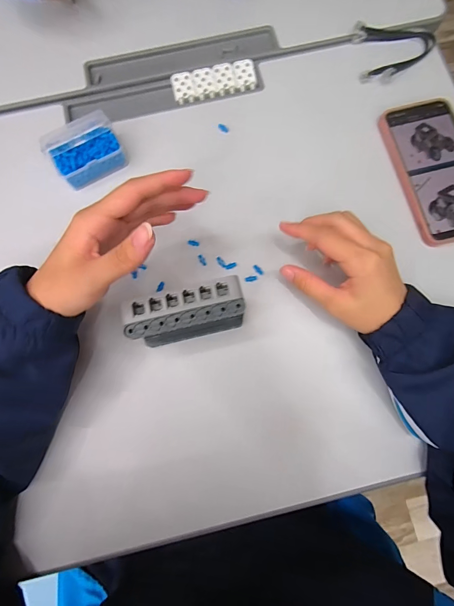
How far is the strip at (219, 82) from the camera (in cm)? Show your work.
Edges: (172, 92), (256, 73)
Real size: about 10.4 cm
Size in pixels = sqrt((256 - 172)^2 + (92 - 73)^2) = 86 px
Focal length: about 330 px
Distance = focal length * real size / size in pixels = 330 * 10.4 / 86 = 39.9 cm
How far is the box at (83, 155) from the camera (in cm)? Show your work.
Edges: (54, 166), (116, 135)
Real size: about 7.5 cm
Size in pixels = sqrt((116 - 54)^2 + (166 - 135)^2) = 69 px
Distance = focal length * real size / size in pixels = 330 * 7.5 / 69 = 35.9 cm
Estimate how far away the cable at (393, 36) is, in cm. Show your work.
Edges: (352, 41), (436, 41)
Real size: about 10.1 cm
Size in pixels = 436 - 352 = 84 px
Distance = focal length * real size / size in pixels = 330 * 10.1 / 84 = 39.7 cm
